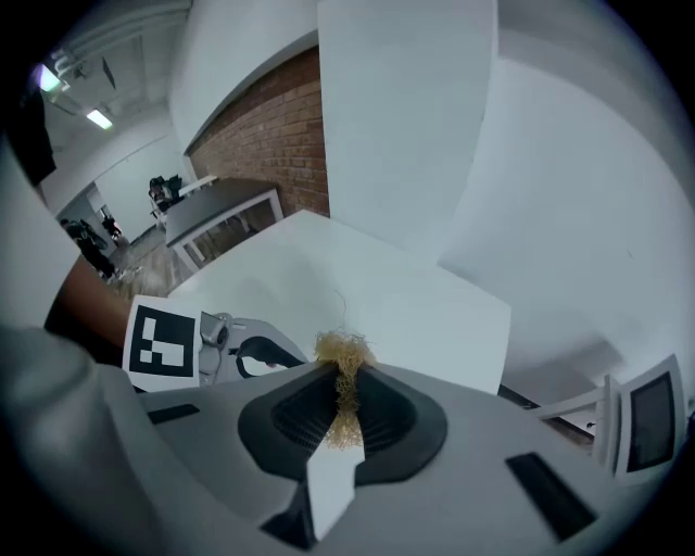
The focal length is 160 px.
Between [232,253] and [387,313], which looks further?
[232,253]

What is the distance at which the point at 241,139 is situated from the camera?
36.54 inches

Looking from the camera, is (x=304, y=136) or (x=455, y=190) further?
(x=304, y=136)

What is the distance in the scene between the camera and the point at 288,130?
655 millimetres

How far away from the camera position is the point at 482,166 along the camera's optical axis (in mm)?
281

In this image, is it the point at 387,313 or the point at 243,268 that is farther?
the point at 243,268

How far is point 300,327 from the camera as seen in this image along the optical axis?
1.070 ft

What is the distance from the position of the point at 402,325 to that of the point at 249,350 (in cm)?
28.1

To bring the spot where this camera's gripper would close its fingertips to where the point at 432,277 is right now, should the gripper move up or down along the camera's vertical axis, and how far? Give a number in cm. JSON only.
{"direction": "up", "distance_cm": 5.3}

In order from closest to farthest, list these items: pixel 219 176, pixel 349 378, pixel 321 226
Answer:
pixel 349 378 → pixel 321 226 → pixel 219 176

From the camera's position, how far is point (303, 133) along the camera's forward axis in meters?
0.617

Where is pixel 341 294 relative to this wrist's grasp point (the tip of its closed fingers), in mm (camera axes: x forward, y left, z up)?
(273, 7, 13)

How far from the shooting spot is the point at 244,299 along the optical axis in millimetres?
368

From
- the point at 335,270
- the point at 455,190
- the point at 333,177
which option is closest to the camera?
the point at 455,190

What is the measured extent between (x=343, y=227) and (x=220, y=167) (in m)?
2.198

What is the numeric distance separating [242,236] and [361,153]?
2014 millimetres

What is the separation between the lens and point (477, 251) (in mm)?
410

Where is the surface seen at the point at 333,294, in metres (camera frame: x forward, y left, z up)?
(0.378, 0.032, -0.040)

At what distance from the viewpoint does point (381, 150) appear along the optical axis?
1.092 feet

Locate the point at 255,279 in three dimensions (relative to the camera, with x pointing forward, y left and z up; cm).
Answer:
(40.9, 24.7, -0.6)

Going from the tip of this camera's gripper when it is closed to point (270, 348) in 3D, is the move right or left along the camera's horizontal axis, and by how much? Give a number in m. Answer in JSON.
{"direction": "left", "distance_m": 0.089}

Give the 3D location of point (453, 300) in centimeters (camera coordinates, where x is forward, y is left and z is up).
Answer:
(36.3, -26.2, -5.6)

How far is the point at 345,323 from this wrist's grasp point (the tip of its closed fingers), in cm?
23.1

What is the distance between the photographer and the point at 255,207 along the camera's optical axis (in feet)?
4.303

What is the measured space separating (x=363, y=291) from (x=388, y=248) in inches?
7.17

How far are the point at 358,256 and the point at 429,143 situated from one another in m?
0.325

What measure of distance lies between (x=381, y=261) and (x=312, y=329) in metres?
0.259
